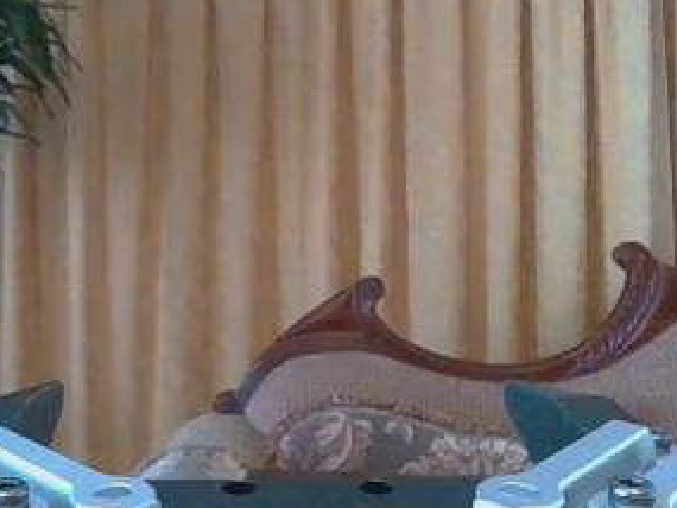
What depth does the camera see point 590,70 at, in m? Format: JSON
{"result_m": 2.54}
I want to know how far point 65,3 is from the camera. Report lengths in m. Format: JSON
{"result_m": 2.60}
Distance of point 590,70 relative to point 65,3, in m? Format: JSON
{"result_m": 1.48}
how far away is point 621,5 from the camera in this shot
Report lengths in m. Format: JSON
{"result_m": 2.52}
distance camera point 105,409
Report lengths in m. Format: JSON
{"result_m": 2.66}
depth from camera for point 43,153
Report lengths in m. Format: JSON
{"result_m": 2.64}
Point 376,112 — depth, in m? Format: JSON
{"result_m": 2.60}
